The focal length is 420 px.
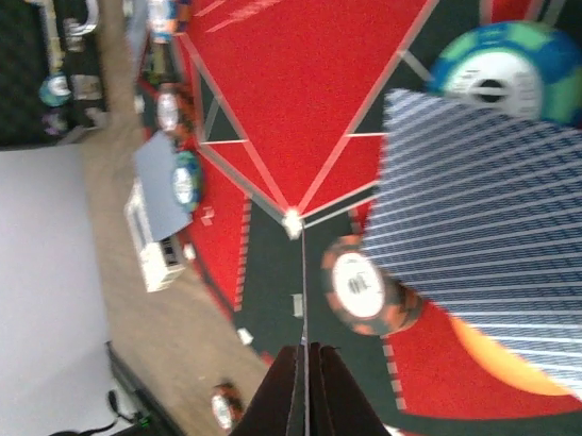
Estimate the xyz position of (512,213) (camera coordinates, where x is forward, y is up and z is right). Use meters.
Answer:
(0.107, 0.001, 0.058)

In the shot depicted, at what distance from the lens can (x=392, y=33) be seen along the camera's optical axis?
146 mm

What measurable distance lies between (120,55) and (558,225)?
1.414 ft

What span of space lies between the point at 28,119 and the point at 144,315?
1.211ft

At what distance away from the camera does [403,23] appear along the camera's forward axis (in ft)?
0.466

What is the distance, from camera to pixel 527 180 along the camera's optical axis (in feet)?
0.334

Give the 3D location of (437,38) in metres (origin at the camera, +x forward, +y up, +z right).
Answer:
(0.132, 0.058, 0.047)

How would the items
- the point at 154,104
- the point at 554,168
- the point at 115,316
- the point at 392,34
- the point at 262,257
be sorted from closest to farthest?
1. the point at 554,168
2. the point at 392,34
3. the point at 262,257
4. the point at 154,104
5. the point at 115,316

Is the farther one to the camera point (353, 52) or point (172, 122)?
point (172, 122)

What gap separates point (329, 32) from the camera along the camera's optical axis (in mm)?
172

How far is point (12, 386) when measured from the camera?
27.35 inches

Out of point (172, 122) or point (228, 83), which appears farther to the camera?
point (172, 122)

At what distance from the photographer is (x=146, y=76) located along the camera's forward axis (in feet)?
1.129

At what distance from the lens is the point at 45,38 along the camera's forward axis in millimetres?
631

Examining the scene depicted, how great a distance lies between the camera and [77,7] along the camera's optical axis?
0.466m

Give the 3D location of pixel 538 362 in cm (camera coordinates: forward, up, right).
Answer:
(10.7, -3.8, 6.6)

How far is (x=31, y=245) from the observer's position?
0.702 meters

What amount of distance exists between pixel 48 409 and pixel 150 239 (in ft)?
1.853

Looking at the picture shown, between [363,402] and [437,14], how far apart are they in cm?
12.1

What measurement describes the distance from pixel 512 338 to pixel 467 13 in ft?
0.315

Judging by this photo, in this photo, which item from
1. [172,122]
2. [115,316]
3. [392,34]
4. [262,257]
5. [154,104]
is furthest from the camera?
[115,316]

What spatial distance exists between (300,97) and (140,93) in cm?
24.0

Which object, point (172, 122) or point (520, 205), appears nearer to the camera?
point (520, 205)
